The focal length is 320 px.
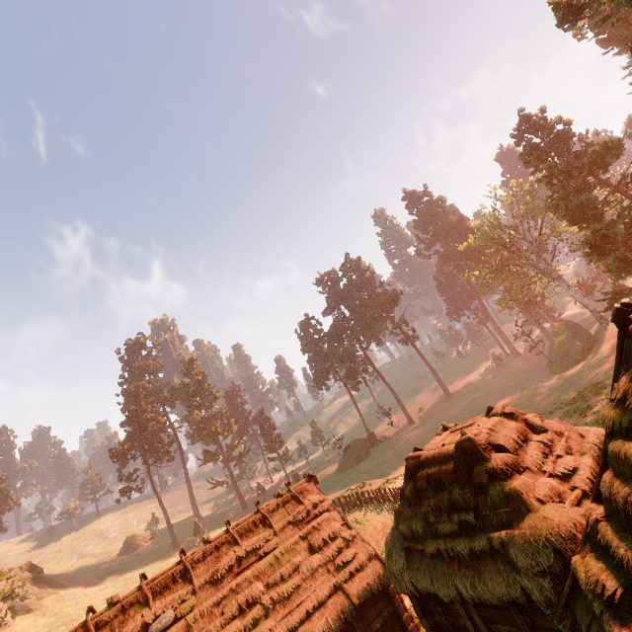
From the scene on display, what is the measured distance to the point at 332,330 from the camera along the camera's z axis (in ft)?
206

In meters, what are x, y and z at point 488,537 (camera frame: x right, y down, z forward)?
(4.68, 6.02, 8.58)

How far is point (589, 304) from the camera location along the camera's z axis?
132 ft

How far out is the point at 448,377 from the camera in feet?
256

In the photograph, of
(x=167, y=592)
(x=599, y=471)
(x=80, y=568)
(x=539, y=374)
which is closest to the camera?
(x=599, y=471)

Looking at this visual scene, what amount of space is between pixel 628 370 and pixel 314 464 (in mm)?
71067

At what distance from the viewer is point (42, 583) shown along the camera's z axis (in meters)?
44.4

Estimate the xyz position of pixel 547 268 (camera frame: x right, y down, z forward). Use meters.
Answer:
(31.08, -6.43, 42.41)

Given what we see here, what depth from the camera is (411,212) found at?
247 feet

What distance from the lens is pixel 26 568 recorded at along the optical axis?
146 ft

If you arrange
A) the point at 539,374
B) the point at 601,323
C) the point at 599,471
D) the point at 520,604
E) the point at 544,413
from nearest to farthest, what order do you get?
the point at 599,471 → the point at 520,604 → the point at 544,413 → the point at 601,323 → the point at 539,374

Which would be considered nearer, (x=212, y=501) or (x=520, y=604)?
(x=520, y=604)

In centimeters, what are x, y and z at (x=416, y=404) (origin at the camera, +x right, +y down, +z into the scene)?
(2353, 2075, 7419)

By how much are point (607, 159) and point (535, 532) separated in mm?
36726

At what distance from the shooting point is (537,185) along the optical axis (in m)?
41.9

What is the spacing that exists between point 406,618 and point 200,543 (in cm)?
4949

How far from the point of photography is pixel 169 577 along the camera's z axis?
14.2m

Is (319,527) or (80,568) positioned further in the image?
(80,568)

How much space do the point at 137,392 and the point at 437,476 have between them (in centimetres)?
6543

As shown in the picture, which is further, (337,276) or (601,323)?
(337,276)

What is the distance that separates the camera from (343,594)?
13188 millimetres

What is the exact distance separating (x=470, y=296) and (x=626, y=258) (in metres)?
41.1

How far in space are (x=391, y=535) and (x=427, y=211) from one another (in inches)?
2678
